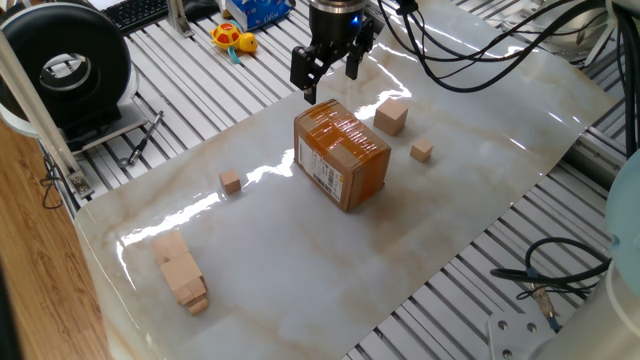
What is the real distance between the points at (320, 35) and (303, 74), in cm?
5.8
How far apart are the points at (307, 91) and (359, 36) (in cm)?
12.5
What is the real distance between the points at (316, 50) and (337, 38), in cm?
3.7
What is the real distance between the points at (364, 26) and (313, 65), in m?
0.101
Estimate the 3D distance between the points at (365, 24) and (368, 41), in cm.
3.0
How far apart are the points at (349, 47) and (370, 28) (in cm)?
5.0
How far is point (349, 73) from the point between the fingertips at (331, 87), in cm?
4.2
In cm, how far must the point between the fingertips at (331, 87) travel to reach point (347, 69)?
4.4
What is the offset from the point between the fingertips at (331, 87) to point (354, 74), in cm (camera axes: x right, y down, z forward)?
3.7, -2.2, 0.6
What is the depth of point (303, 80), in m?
0.662
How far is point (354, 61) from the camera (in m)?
0.733
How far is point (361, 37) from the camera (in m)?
0.729
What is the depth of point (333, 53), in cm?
66.0
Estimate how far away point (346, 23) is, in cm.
61.3
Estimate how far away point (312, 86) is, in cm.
68.7
